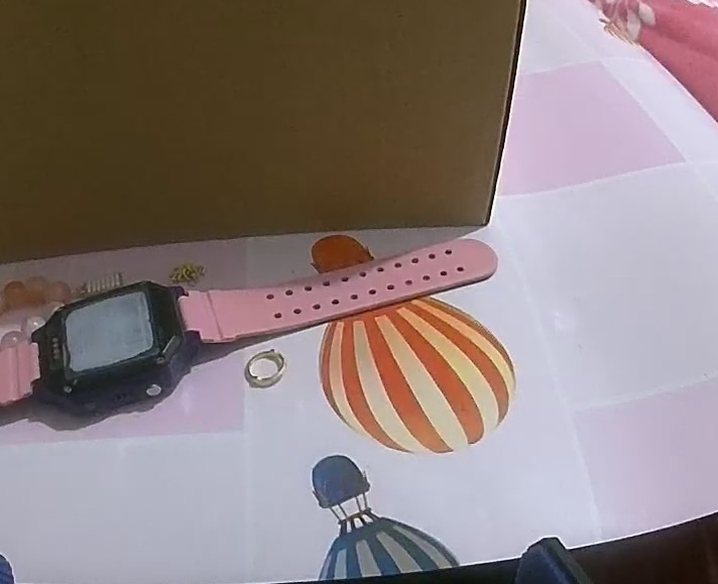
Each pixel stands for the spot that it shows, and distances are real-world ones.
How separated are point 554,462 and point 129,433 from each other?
12.5 centimetres

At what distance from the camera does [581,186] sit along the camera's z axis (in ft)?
0.811

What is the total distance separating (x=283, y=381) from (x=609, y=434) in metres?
0.100

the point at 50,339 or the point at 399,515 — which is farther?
the point at 50,339

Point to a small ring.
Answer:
(264,366)

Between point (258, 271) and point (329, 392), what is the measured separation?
5.6cm

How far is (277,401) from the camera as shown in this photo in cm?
17.9

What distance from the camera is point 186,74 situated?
0.567 ft

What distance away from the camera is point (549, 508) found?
0.157 meters

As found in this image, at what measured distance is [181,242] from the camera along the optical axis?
0.225 meters

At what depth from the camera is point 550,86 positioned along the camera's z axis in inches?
11.85

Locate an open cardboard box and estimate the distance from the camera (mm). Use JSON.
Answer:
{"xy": [164, 117], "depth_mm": 183}

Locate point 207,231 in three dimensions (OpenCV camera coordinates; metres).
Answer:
(-0.055, -0.023, 0.223)

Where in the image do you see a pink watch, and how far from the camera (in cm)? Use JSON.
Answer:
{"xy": [104, 359], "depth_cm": 17.2}

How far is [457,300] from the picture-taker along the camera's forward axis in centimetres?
20.7

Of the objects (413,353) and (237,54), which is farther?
(413,353)

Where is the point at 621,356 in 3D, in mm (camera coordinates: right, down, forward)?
(87, 18, 190)

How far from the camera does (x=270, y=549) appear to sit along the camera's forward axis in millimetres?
150

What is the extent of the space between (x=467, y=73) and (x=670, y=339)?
10.9 centimetres

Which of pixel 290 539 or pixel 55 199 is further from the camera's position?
pixel 55 199
